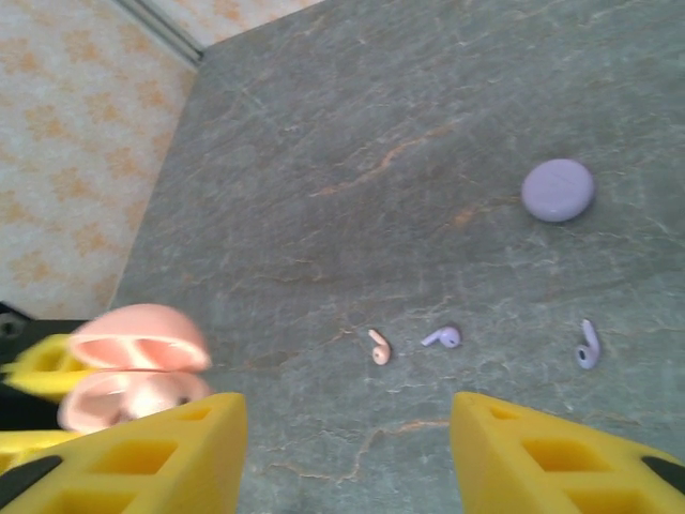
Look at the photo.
[request] To move the shut lilac case at 558,191 toward the middle of the image, do I slide it right or left?
[a] left
[b] right
[reply] a
[request] To slide the shut lilac case at 558,191 toward the centre of the photo, which side of it should you push on, right or left?
[a] right
[b] left
[reply] a
